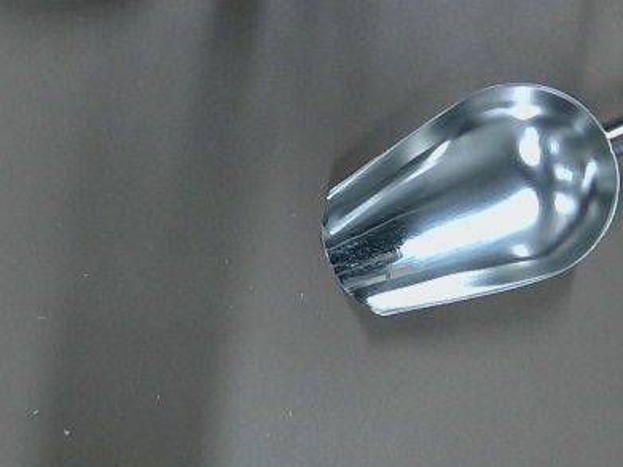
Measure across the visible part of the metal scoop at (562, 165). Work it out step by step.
Physical span ≈ 8.5 cm
Edge pixels: (543, 87), (585, 255)
Apparent span = √((585 - 543)² + (255 - 87)²) = 173 px
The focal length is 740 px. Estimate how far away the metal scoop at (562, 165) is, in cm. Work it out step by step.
Distance = focal length · physical span / apparent span = 740 · 8.5 / 173 = 36.4 cm
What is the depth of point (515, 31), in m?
0.40
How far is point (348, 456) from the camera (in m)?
0.39
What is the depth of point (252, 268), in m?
0.40
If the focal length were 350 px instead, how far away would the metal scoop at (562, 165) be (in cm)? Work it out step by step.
Distance = focal length · physical span / apparent span = 350 · 8.5 / 173 = 17.2 cm
